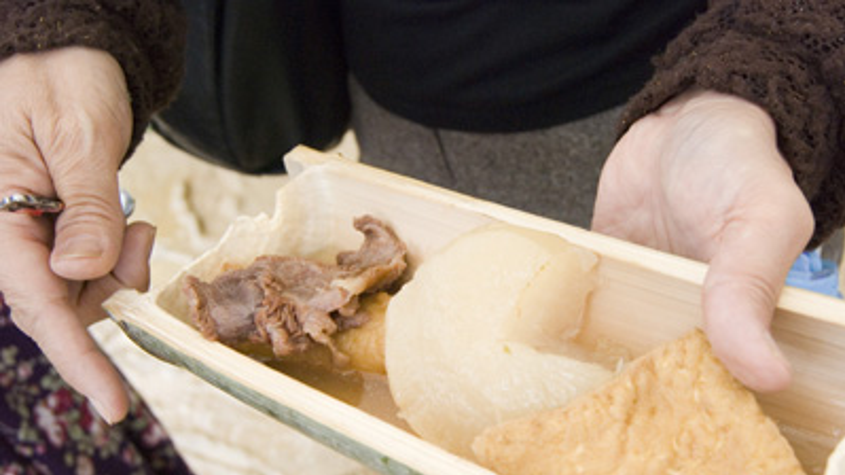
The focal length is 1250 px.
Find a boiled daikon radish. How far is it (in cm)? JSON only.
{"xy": [490, 333], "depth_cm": 37.0}
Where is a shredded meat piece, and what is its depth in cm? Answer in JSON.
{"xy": [297, 295], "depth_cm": 39.9}
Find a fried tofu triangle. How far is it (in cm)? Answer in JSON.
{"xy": [668, 456], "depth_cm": 33.6}
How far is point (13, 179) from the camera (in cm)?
40.3
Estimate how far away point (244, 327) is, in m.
0.390
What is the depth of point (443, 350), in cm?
37.2
